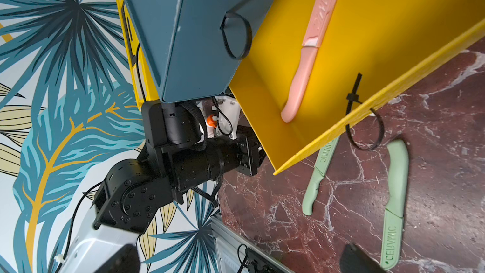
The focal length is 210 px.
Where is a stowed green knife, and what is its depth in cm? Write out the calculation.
Location: (398, 153)
Edges: (391, 267), (398, 139)
Size in pixels = sqrt((398 - 391)^2 + (267 - 139)^2) = 128 px
True size: about 16.2 cm
Depth = focal length * true size / size in pixels = 210 * 16.2 / 128 = 26.6 cm
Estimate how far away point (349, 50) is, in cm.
19.9
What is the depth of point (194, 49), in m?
0.175
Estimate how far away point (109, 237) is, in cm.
24.6
